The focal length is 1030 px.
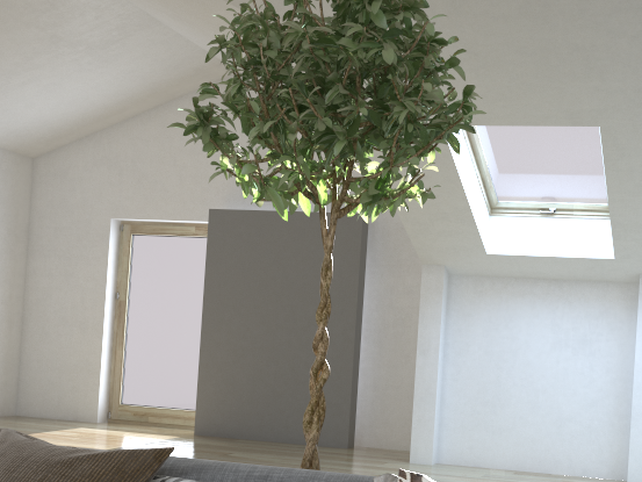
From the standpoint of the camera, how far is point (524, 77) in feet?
20.6

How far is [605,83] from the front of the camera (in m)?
6.16

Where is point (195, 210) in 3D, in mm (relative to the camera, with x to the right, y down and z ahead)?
(-1274, -296, 10867)

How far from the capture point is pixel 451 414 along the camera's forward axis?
28.9 feet

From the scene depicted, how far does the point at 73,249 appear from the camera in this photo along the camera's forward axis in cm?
1132

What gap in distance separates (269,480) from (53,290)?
9.42 meters

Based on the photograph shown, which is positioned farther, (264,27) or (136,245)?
(136,245)

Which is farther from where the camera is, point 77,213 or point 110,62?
point 77,213

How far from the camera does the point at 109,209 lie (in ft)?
36.8

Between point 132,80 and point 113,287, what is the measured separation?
2242mm

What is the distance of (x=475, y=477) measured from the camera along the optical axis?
25.9 ft

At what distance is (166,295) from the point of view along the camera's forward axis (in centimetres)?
1111

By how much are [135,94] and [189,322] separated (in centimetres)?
236

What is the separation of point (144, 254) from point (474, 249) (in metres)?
4.21

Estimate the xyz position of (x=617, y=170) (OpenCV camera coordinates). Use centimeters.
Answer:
(202, -49, 696)

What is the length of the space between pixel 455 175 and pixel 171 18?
110 inches

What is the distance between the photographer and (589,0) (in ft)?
18.3

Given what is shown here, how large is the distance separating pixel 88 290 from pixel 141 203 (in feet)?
3.56

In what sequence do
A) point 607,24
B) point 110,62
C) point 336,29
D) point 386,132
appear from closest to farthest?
point 386,132
point 336,29
point 607,24
point 110,62

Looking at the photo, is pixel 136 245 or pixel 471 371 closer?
pixel 471 371

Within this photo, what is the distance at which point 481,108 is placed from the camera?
6672 millimetres

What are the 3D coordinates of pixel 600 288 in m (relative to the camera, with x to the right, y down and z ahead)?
(2.35, 0.39, 8.48)

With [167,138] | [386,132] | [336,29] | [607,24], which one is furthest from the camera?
[167,138]
